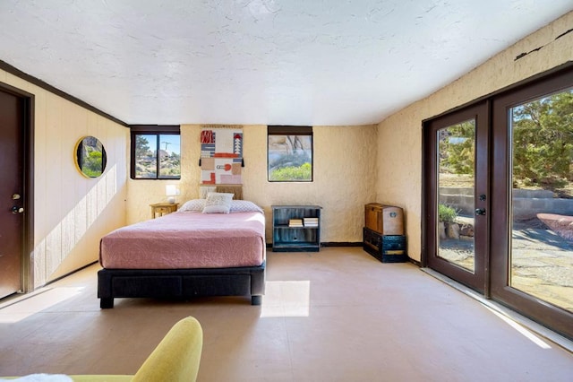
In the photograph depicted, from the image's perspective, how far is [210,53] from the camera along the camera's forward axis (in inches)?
92.9

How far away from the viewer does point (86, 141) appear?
150 inches

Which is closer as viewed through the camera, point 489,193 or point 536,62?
point 536,62

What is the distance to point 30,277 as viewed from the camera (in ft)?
9.48

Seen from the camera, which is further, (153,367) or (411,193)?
(411,193)

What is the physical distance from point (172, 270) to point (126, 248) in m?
0.48

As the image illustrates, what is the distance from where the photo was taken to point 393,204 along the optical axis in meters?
4.49

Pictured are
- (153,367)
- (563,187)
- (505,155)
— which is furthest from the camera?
(505,155)

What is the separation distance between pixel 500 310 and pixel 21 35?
4695 millimetres

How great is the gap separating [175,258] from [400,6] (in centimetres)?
278

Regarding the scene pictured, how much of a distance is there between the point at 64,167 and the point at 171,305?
2.42 metres

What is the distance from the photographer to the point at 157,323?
227 centimetres

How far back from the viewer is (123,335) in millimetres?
2059

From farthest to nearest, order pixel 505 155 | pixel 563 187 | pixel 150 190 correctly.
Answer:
1. pixel 150 190
2. pixel 505 155
3. pixel 563 187

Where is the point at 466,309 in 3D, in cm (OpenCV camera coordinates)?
(169, 112, 244)

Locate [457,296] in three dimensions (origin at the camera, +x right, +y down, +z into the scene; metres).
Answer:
(1.82, 1.11, 2.74)

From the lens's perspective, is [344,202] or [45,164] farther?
[344,202]

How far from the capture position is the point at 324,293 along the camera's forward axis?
112 inches

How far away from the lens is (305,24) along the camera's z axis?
6.37 feet

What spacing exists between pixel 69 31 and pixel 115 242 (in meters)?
1.81

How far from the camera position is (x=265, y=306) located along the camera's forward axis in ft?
8.41

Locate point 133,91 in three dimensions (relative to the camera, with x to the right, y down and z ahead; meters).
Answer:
(-1.92, -1.26, 3.26)

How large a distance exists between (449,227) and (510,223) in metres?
0.87
